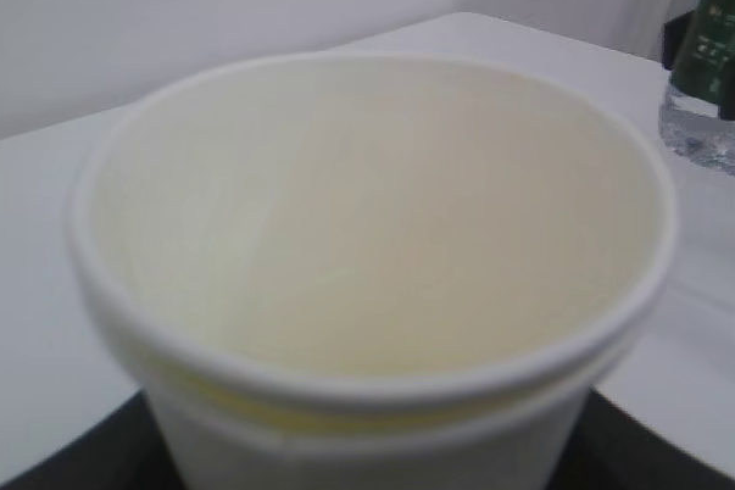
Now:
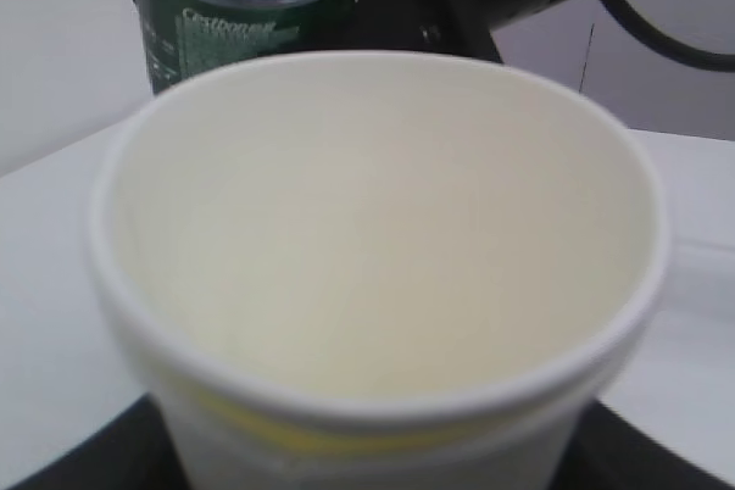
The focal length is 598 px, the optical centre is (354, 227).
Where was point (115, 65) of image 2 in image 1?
out of view
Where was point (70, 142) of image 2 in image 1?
[353, 43]
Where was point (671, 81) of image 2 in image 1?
out of view
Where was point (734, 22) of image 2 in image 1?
out of view
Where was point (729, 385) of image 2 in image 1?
out of view
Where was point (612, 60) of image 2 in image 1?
out of view
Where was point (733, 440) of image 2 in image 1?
out of view
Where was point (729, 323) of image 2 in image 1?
out of view
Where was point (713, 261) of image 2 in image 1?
out of view
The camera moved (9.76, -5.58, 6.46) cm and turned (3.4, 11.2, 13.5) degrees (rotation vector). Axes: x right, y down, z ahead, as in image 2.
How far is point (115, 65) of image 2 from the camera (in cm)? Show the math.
Same point in image 1: out of view, so can't triangulate
Depth ≈ 58.1 cm
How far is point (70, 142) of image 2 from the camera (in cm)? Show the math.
Same point in image 1: (353, 43)
Lens distortion: small
Without the rotation = (353, 43) rotated by (-3.4, -11.2, -13.5) degrees = (197, 96)
Disparity in x = 197 − 70 = 127 px
Pixels from centre = 197 − 354 = -157 px
Depth = (focal length × move right − pixels from centre × move ahead) ÷ disparity = (598 × 9.76 − (-157) × 6.46) ÷ 127 = (5836.48 − (-1014.22)) ÷ 127 = 6850.7 ÷ 127 = 53.9 cm
